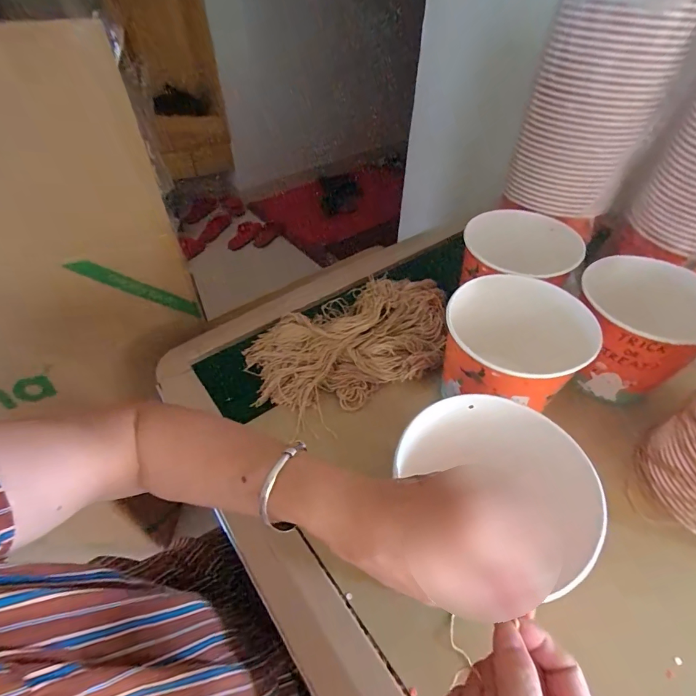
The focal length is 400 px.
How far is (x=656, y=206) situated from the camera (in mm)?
530

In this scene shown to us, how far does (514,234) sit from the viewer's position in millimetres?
617

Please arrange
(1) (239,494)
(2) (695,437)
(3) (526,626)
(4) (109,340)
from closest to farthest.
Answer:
1. (3) (526,626)
2. (1) (239,494)
3. (2) (695,437)
4. (4) (109,340)

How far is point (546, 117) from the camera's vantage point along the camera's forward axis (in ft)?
1.778

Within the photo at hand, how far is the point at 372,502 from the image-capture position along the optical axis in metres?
0.236

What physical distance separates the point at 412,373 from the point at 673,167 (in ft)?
1.391

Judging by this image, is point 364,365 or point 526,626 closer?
point 526,626

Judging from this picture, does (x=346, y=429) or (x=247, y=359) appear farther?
(x=247, y=359)

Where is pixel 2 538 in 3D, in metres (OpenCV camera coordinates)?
(-0.201, 0.111, 0.231)

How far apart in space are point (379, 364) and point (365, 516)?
1.006 ft

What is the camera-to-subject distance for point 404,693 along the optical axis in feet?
1.084

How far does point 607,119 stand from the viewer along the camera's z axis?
0.511 m

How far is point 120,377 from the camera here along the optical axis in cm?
64.2

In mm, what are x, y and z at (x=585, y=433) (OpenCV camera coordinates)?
(283, 102, 472)

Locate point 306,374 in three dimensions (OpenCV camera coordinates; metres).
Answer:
(-0.054, 0.035, 0.521)

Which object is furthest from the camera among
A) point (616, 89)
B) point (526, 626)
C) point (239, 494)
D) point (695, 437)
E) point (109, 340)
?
point (109, 340)

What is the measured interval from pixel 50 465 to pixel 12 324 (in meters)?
0.384

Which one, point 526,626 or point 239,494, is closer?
point 526,626

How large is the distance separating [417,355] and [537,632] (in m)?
0.333

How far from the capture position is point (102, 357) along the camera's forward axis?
0.614m

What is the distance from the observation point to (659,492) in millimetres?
435

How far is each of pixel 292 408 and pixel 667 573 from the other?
0.426m

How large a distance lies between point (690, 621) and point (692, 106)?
22.44 inches
